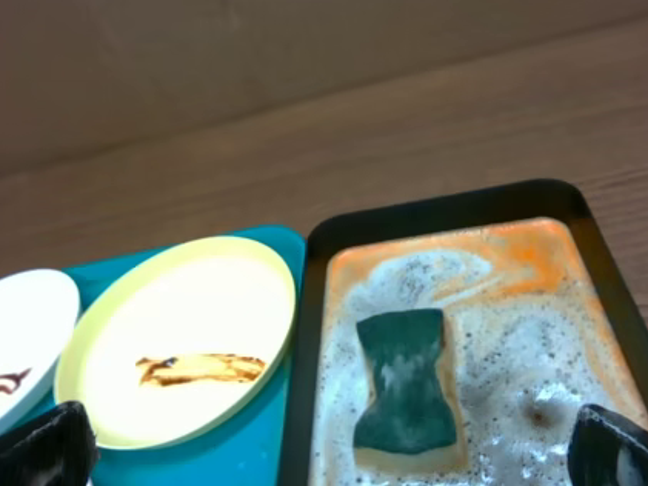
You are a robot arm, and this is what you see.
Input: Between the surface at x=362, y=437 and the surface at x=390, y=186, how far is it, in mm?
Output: 252mm.
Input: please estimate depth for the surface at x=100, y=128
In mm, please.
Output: 671mm.
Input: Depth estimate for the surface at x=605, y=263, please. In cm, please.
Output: 29.2cm.
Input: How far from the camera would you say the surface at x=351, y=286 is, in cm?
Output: 35.9cm.
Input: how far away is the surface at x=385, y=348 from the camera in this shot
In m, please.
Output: 0.287m.
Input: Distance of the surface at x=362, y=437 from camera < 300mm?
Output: Yes.
